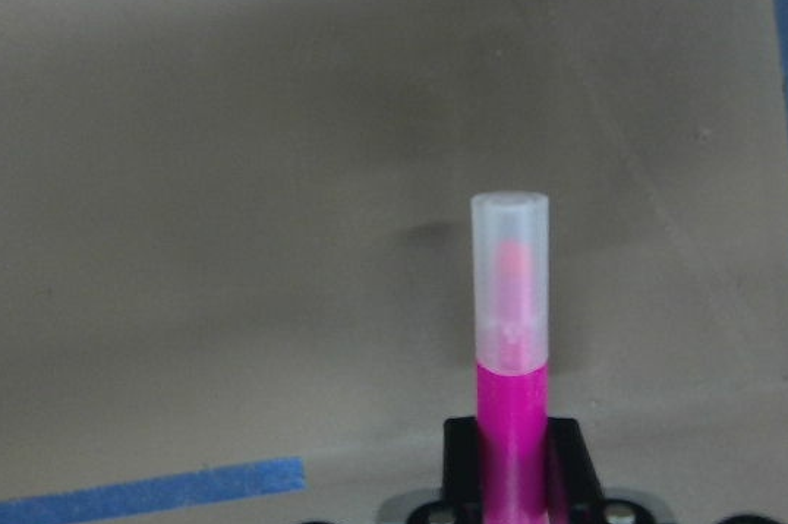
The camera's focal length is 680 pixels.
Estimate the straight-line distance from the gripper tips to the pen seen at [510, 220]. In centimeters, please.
Approximately 6.0 centimeters.
